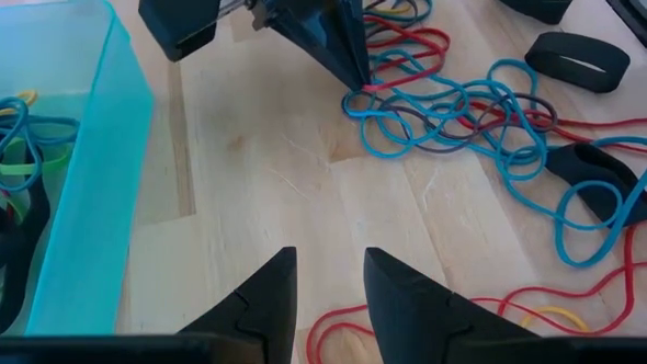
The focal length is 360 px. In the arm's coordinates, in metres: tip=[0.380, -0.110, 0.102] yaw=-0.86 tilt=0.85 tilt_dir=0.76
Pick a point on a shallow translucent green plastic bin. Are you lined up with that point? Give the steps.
Shallow translucent green plastic bin: at (50, 48)
Spot straight below the gripper: (329, 317)
Offset right in the picture ≈ -0.175 m
Offset up in the picture ≈ 0.163 m
Picture right, in the arm's axes = (cos(yaw), sin(yaw)) = (cos(-0.86), sin(-0.86)) = (0.652, -0.758)
Picture up, in the arm's axes = (-sin(yaw), cos(yaw)) = (0.758, 0.652)
Move = offset right × picture right + offset up × picture up = -0.175 × (0.652, -0.758) + 0.163 × (0.758, 0.652) = (0.009, 0.239) m
Target = tip + move = (0.380, -0.110) + (0.009, 0.239) = (0.389, 0.129) m
Distance to move = √(0.009² + 0.239²) = 0.239 m
Lined up (within 0.02 m)? 0.239 ≥ 0.02, so no
